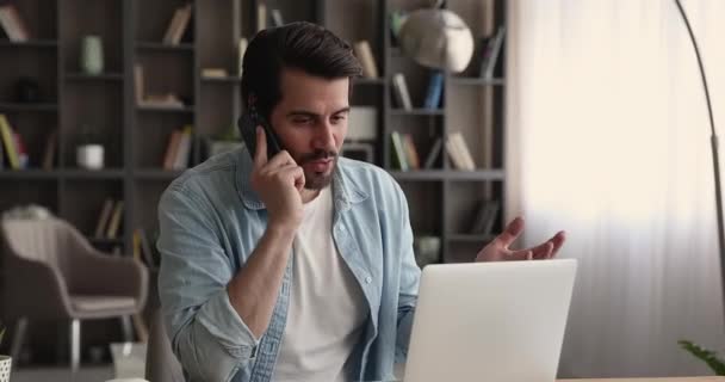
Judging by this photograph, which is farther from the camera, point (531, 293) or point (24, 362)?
point (24, 362)

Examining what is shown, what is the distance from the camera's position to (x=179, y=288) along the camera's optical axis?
285 centimetres

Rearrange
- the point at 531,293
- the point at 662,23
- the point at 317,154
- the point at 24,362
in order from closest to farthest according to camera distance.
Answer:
the point at 531,293 < the point at 317,154 < the point at 662,23 < the point at 24,362

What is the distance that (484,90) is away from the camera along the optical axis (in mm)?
10006

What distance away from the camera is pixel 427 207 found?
32.8ft

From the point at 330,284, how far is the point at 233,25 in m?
6.43

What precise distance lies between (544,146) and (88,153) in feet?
8.17

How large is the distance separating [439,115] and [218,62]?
134 cm

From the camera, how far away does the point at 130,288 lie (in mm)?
8535

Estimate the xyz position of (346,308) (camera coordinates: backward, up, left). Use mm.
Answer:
(-3206, -228, 31)

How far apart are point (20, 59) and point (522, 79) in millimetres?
2823

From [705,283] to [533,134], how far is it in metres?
2.28

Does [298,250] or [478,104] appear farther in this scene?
[478,104]

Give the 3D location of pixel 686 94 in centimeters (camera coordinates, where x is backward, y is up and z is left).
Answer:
(-725, 42, -142)

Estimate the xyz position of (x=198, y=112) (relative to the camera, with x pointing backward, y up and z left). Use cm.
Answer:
(-948, 45, 94)

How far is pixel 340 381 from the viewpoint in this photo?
3.22m

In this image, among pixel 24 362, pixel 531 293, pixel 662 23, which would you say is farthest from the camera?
pixel 24 362

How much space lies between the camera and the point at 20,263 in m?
8.16

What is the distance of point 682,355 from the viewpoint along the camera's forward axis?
7337 mm

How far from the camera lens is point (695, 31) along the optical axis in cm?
703

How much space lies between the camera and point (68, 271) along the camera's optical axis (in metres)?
8.80

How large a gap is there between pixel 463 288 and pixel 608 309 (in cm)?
586
